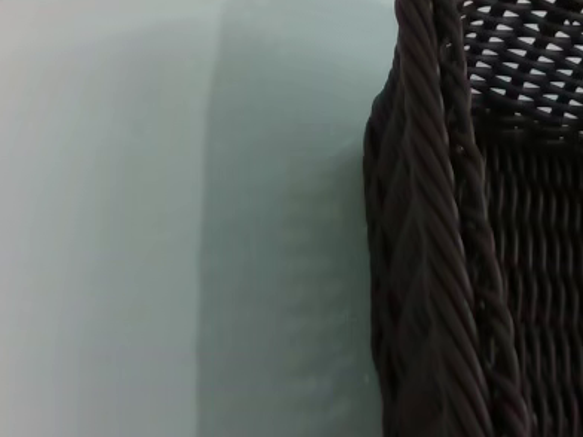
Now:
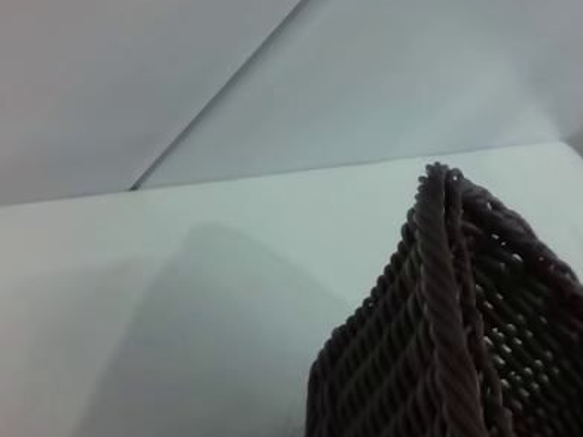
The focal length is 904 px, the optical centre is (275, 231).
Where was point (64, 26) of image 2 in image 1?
out of view
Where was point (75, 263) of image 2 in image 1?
[284, 7]
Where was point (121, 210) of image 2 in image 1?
out of view
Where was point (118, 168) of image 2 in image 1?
out of view
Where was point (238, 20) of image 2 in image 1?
out of view
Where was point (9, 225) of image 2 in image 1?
out of view
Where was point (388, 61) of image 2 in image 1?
out of view
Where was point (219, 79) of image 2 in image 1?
out of view
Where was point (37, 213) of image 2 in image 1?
out of view
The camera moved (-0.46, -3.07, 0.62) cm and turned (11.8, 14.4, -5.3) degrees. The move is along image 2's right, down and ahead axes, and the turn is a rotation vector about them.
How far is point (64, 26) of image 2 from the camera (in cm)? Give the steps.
In image 1: out of view, so can't triangulate
Depth ≈ 27.2 cm
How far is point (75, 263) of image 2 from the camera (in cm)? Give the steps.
In image 1: (284, 7)
Lens distortion: small
With the camera's turn undone = (284, 7) rotated by (-11.8, -14.4, 5.3) degrees = (67, 186)
Disparity in y = 186 - 263 = -77 px
Pixels from centre = 186 - 231 = -45 px
Depth = (focal length · move down - pixels from centre · move ahead) / disparity = (904 · (-3.07) - (-45) · 0.62) / (-77) = (-2775.28 - (-27.9)) / (-77) = -2747.38 / (-77) = 35.7 cm
